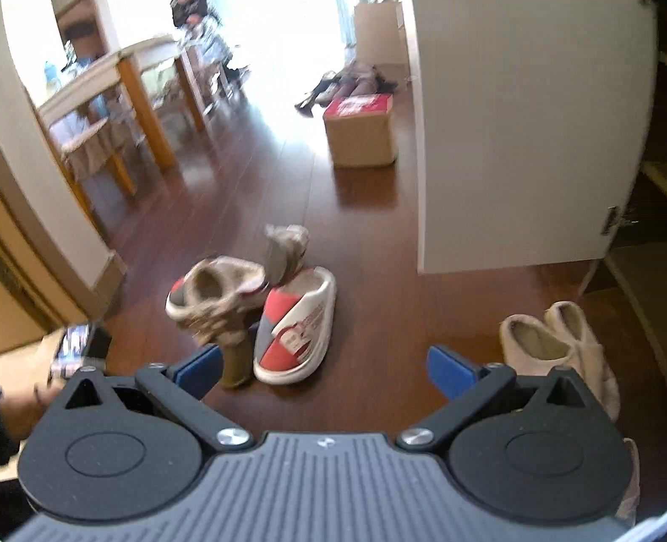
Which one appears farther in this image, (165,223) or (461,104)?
(165,223)

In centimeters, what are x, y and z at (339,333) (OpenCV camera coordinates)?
(1.2, 11.8, 58.8)

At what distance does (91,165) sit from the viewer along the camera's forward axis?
95.5cm

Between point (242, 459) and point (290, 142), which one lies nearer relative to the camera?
point (242, 459)

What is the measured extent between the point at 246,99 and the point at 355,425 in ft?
8.164

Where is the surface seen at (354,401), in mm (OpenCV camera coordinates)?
(34, 214, 490)

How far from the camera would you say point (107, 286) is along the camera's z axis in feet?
2.485

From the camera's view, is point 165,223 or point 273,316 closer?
point 273,316

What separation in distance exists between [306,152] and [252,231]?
0.499m

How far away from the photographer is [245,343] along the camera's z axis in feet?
1.715

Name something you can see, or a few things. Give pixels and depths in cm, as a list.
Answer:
- white cabinet door [523,145]: 32.9 cm
- brown fur-lined shoe [223,302]: 51.0 cm
- wooden table [135,82]: 110.4 cm
- red-and-grey slipper [295,330]: 51.4 cm
- cardboard box [363,128]: 94.2 cm

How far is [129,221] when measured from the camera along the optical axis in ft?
3.589

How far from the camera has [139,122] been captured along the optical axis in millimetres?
1236

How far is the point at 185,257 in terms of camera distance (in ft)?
2.756

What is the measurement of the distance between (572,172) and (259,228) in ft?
2.515

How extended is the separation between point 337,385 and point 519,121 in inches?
19.09

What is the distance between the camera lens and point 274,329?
1.688 ft

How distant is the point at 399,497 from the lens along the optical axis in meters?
0.041
